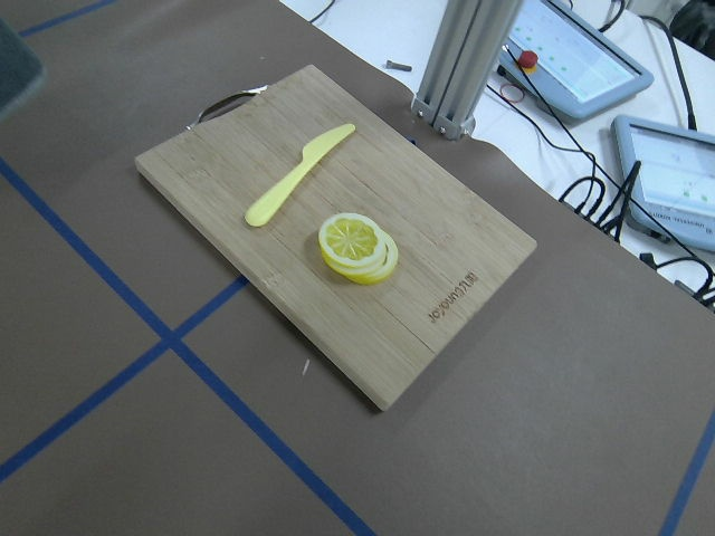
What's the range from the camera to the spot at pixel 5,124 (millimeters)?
504 millimeters.

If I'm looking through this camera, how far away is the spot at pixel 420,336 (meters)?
It's roughly 0.443 meters from the lens.

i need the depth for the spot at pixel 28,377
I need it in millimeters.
385 millimeters or so.

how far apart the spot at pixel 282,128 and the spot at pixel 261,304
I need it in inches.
Roughly 7.9 inches.

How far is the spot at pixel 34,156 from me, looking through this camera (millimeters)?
It's 490 millimeters away.

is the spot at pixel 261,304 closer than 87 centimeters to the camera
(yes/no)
Yes

